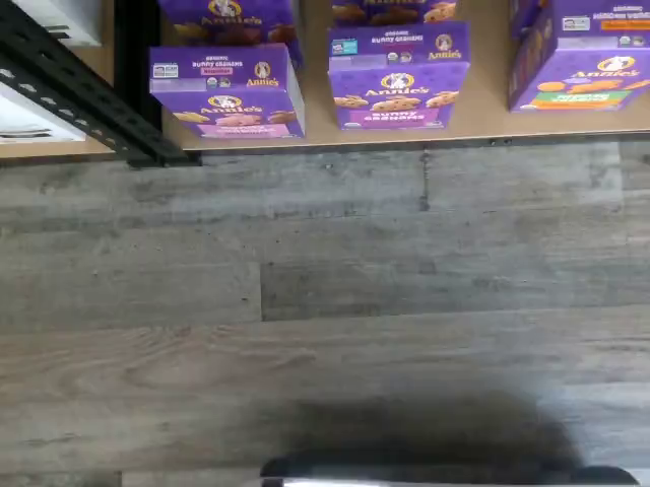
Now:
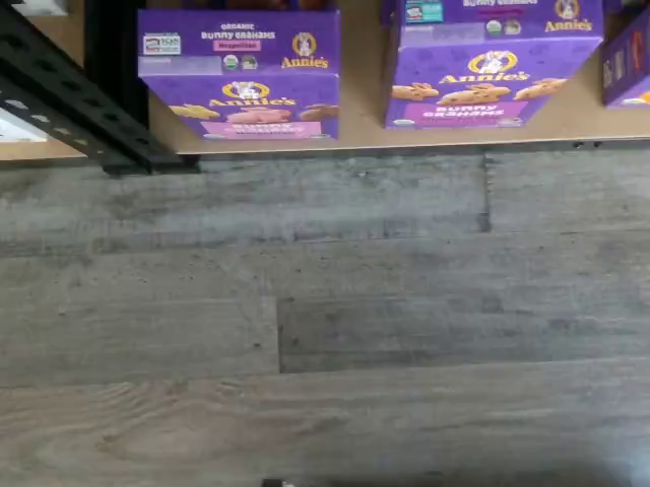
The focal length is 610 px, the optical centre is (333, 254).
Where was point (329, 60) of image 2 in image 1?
[280, 80]
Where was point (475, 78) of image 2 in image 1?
[390, 92]
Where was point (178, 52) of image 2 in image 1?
[176, 76]
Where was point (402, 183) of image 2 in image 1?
[359, 173]
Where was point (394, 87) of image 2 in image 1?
[335, 98]
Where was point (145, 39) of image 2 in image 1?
[154, 67]
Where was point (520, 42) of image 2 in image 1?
[411, 67]
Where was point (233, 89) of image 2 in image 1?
[215, 101]
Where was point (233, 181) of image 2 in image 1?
[227, 171]
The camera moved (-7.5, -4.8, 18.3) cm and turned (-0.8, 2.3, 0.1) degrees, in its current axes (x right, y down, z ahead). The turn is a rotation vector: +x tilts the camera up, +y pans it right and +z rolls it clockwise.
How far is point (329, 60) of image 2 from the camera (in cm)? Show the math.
Same point in image 1: (280, 80)
Lens distortion: small
With the camera's turn undone = (280, 80) rotated by (0.8, -2.3, -0.1) degrees = (255, 70)
Shift in x = 255 - 329 = -74 px
Pixels from centre = 255 - 333 = -78 px
Depth = (focal length * move right - pixels from centre * move ahead) / shift = (610 * (-7.5) - (-78) * 18.3) / (-74) = (-4575 - (-1427.4)) / (-74) = -3147.6 / (-74) = 42.5 cm
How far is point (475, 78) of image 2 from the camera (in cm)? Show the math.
Same point in image 1: (390, 92)
Lens distortion: small
With the camera's turn undone = (390, 92) rotated by (0.8, -2.3, -0.1) degrees = (365, 83)
Shift in x = 365 - 475 = -110 px
Pixels from centre = 365 - 333 = 32 px
Depth = (focal length * move right - pixels from centre * move ahead) / shift = (610 * (-7.5) - 32 * 18.3) / (-110) = (-4575 - 585.6) / (-110) = -5160.6 / (-110) = 46.9 cm
